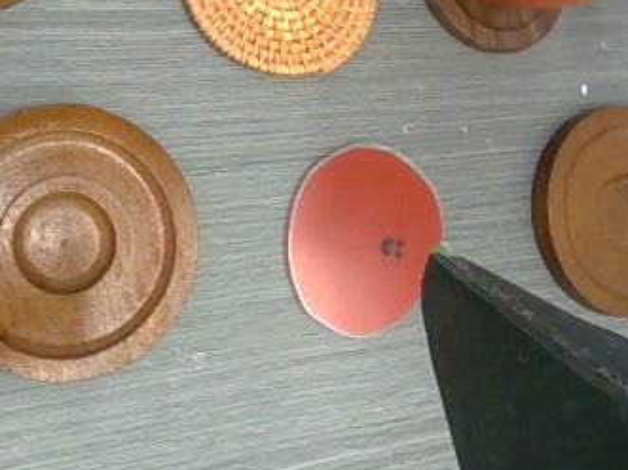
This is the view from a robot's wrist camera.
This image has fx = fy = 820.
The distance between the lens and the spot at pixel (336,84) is 38.2 centimetres.
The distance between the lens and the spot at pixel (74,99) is 32.5 centimetres.
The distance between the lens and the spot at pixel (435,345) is 14.8 centimetres.
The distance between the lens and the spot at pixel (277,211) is 36.7 centimetres.
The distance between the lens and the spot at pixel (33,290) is 31.0 centimetres.
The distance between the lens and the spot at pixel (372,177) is 38.8 centimetres.
